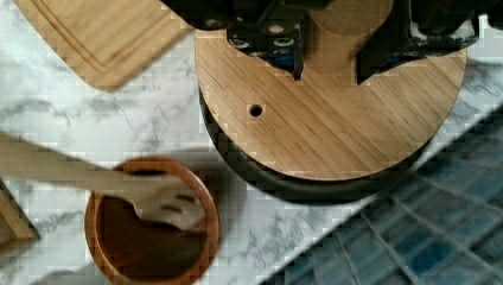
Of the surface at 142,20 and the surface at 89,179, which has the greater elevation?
surface at 89,179
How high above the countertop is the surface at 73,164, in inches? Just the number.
8
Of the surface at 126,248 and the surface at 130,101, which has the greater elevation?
surface at 126,248
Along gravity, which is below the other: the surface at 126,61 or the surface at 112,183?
surface at 126,61
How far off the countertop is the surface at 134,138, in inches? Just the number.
0
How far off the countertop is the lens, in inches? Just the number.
15
